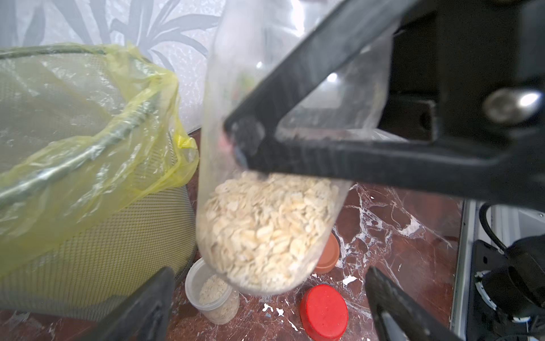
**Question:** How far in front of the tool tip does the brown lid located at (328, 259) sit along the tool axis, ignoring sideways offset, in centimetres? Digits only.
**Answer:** 18.0

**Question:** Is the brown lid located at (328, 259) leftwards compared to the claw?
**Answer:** No.

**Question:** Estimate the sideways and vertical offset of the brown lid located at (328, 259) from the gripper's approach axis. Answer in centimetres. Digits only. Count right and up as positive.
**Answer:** [10.4, -20.7]

